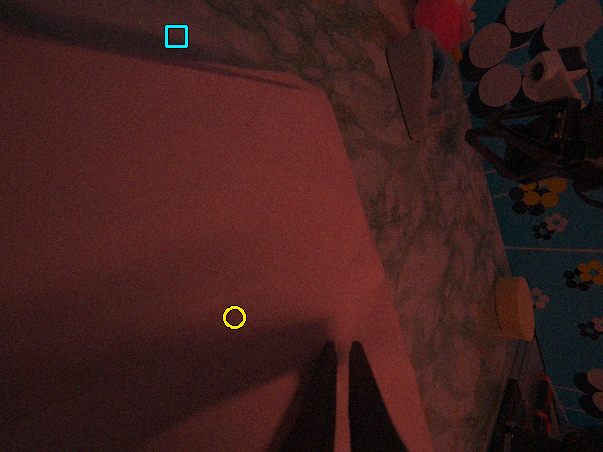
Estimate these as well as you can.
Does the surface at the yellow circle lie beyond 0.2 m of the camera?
No.
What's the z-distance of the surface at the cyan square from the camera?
0.153 m.
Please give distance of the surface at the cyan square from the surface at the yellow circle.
0.155 m.
